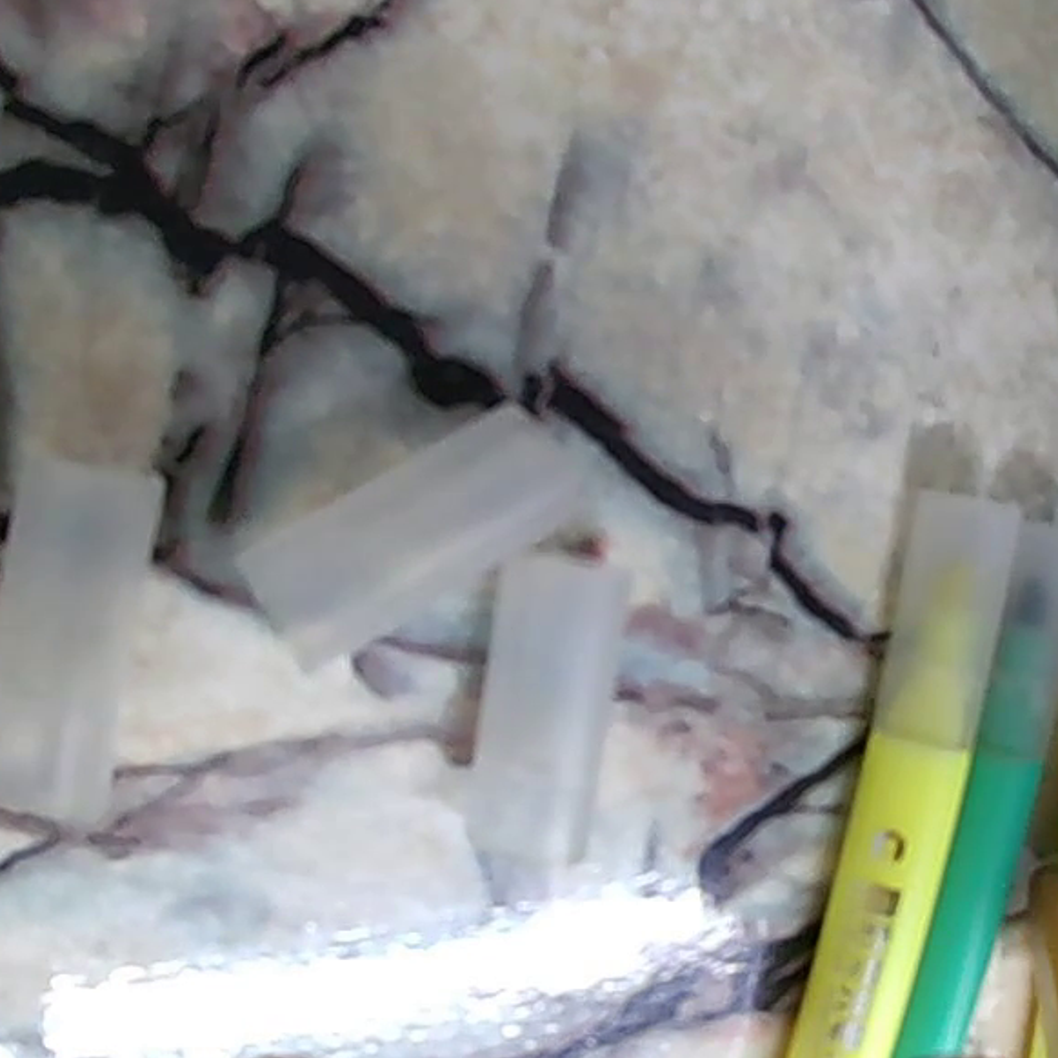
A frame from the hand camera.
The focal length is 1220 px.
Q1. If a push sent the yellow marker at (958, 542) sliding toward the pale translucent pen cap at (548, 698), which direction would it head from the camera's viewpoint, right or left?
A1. left

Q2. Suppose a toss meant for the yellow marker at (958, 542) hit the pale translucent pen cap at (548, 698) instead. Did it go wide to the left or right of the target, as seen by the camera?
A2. left

